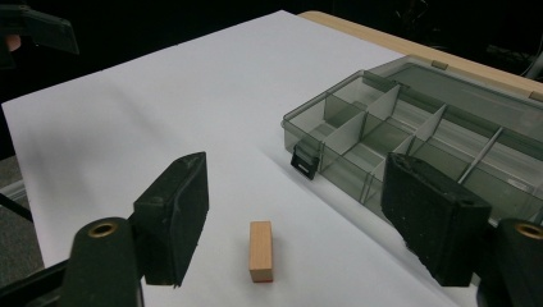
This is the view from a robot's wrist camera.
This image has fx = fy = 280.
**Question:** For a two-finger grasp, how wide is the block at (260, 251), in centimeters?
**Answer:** ~1.5 centimeters

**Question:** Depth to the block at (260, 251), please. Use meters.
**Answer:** ~0.186 meters

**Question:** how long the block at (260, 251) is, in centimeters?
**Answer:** ~4.0 centimeters

